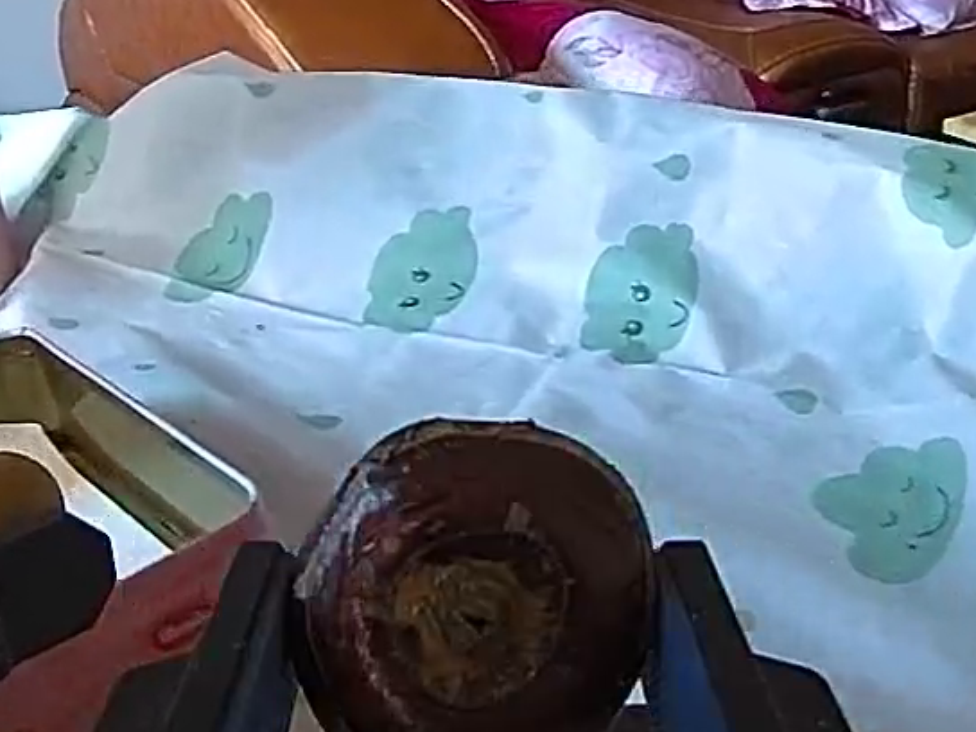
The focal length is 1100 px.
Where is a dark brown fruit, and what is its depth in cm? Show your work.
Position in the image: (470, 668)
Edge pixels: (298, 618), (650, 618)
Span in the image = 650 - 298 = 352 px
Physical span: about 3.6 cm
Depth = focal length * physical span / span in the image = 1100 * 3.6 / 352 = 11.2 cm
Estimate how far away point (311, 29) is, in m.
1.315
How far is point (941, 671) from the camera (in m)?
0.236
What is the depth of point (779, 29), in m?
2.186
